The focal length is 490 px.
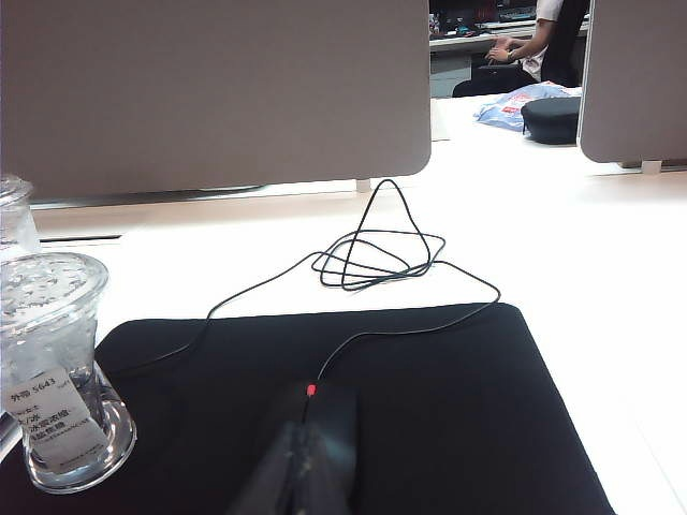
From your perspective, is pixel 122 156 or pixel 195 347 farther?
pixel 122 156

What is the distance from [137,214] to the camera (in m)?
0.738

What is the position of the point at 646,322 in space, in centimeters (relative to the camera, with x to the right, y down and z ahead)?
(23.3, 5.2, 38.5)

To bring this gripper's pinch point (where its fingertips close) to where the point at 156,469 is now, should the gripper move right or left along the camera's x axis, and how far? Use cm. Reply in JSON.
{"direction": "left", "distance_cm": 10.8}

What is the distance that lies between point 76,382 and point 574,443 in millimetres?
282

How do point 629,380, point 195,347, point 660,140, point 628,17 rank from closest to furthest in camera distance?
point 629,380
point 195,347
point 628,17
point 660,140

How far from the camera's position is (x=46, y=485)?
0.285m

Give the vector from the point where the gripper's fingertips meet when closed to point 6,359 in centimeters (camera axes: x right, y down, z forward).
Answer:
(-15.4, 1.2, 13.7)

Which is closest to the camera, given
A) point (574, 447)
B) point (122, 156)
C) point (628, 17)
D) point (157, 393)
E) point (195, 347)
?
point (574, 447)

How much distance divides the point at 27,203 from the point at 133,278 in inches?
5.64

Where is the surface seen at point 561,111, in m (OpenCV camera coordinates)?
(0.368, -0.251, 0.850)

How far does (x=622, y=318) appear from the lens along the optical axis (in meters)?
0.394

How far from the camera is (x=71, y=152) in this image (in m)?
0.742

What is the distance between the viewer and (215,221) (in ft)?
2.225

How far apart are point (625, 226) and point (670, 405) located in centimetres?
28.3

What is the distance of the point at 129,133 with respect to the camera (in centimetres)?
71.7

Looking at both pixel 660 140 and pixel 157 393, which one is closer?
pixel 157 393

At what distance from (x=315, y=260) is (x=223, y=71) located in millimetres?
310

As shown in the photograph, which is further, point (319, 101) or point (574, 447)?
point (319, 101)

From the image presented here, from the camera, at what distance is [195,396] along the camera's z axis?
0.353 m

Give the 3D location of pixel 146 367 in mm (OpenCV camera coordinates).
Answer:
(-161, 88, 388)

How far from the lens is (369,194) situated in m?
0.718

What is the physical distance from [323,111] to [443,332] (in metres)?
0.397

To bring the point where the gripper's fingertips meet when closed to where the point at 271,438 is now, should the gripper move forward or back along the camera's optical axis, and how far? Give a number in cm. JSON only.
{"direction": "forward", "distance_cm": 18.0}

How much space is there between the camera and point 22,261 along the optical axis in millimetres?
290

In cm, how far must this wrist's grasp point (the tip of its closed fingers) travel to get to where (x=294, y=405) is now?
21.5

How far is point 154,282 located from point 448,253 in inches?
12.56
